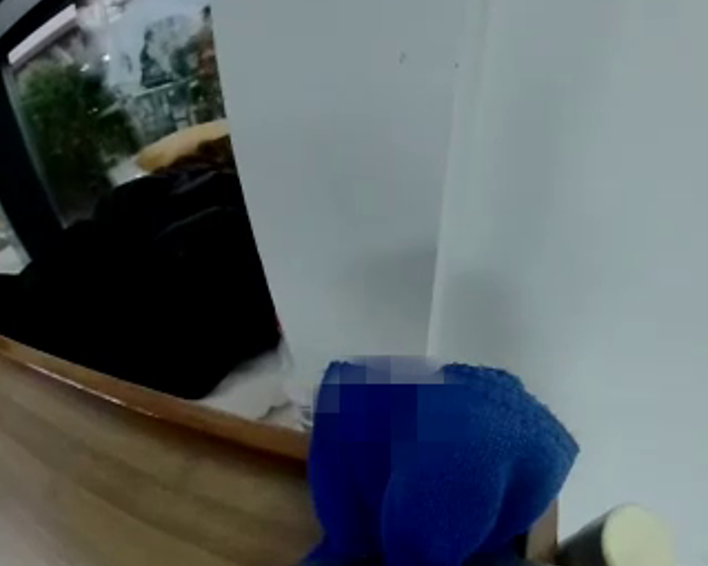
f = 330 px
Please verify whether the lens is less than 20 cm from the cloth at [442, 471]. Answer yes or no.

Yes

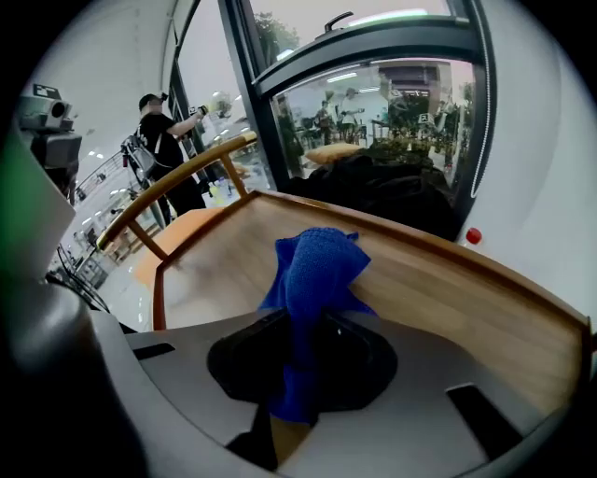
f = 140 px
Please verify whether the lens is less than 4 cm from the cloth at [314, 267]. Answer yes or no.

No

